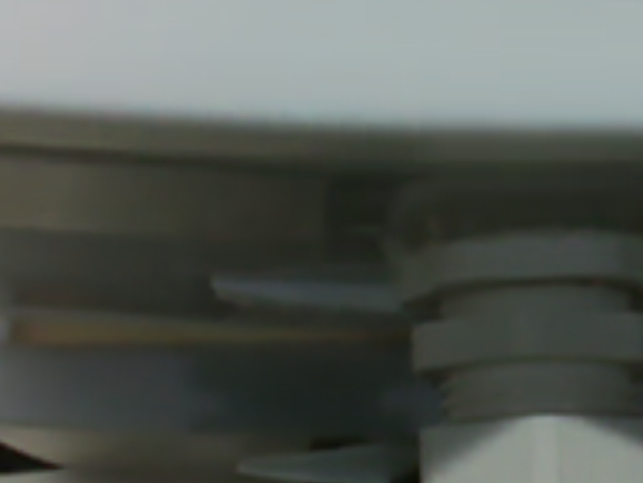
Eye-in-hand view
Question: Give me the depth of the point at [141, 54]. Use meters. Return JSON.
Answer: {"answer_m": 0.101}

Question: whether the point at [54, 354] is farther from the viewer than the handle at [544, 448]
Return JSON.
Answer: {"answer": true}

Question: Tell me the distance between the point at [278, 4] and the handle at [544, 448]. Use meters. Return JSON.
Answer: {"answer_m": 0.042}

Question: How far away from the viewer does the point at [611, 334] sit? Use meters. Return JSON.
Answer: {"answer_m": 0.121}

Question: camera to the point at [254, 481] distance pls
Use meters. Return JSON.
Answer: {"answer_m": 0.317}

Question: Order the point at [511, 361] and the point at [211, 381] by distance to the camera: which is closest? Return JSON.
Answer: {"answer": "point at [511, 361]"}

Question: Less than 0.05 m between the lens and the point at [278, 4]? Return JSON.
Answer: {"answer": false}

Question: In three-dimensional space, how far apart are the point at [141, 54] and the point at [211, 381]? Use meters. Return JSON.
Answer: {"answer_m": 0.085}

